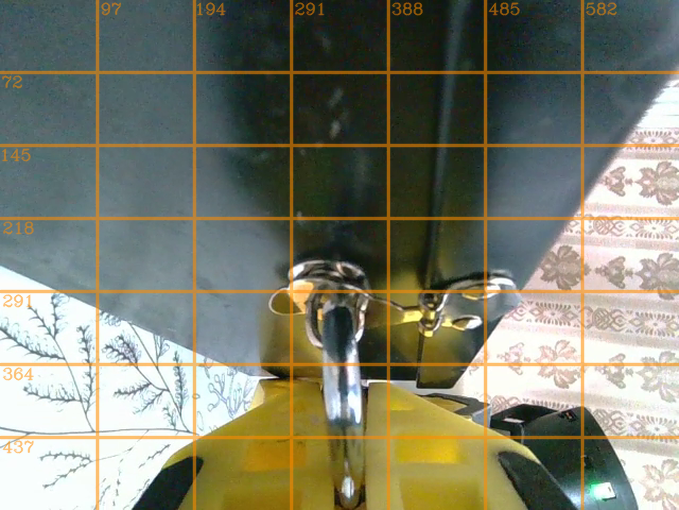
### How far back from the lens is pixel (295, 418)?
About 7.5 centimetres.

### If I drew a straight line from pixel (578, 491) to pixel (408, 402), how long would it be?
Best guess: 18.2 centimetres.

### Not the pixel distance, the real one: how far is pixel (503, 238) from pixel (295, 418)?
Best guess: 4.8 centimetres.

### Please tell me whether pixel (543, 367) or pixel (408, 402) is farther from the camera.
I'd go with pixel (543, 367).

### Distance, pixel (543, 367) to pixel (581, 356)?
Looks like 5.6 centimetres.

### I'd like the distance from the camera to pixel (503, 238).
Somewhere near 6.5 centimetres.

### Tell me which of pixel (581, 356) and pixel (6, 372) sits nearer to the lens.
Pixel (6, 372) is closer to the camera.

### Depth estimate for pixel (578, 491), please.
Depth: 20.1 centimetres.

